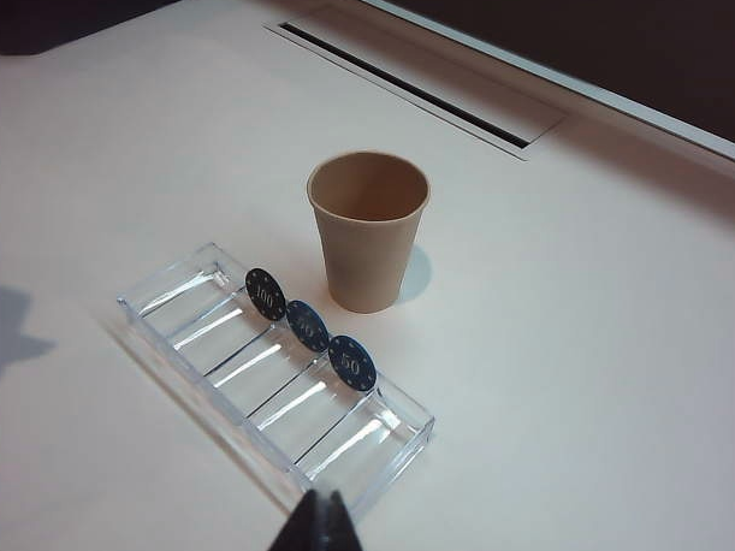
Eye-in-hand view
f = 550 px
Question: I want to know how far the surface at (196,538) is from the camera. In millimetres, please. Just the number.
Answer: 282

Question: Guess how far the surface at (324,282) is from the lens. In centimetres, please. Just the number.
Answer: 40.8

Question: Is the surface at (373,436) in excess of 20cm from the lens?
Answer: yes

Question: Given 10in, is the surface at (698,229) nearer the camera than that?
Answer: no

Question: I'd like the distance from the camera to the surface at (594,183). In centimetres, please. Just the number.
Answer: 50.4

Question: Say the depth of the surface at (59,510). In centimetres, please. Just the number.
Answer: 28.9

